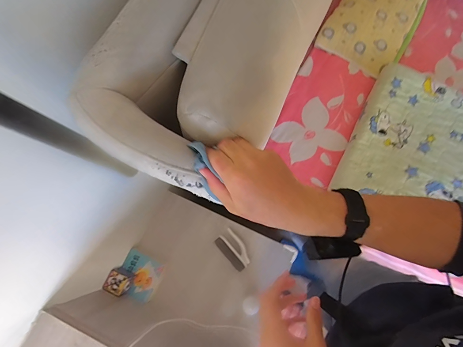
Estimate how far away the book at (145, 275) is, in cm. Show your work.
Opposite edges: (149, 256), (128, 296)
Physical size ~ 13.9 cm
Apparent size = sqrt((149 - 128)**2 + (296 - 256)**2) = 45 px
Focal length ~ 280 px
Depth = focal length * physical size / apparent size = 280 * 13.9 / 45 = 86.5 cm
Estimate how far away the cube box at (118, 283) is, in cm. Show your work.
Opposite edges: (123, 267), (108, 293)
Physical size ~ 8.9 cm
Apparent size = sqrt((123 - 108)**2 + (293 - 267)**2) = 30 px
Depth = focal length * physical size / apparent size = 280 * 8.9 / 30 = 83.1 cm
